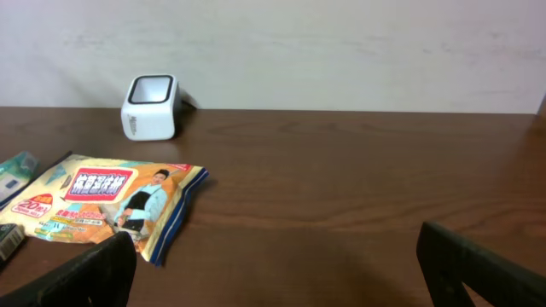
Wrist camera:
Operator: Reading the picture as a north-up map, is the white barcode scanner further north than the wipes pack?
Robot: yes
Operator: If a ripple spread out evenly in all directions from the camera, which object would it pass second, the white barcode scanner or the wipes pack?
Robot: the white barcode scanner
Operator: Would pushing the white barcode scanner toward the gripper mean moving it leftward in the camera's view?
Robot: no
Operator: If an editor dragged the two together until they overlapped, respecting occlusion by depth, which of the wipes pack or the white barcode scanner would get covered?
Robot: the white barcode scanner
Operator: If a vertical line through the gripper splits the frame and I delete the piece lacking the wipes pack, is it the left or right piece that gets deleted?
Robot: right
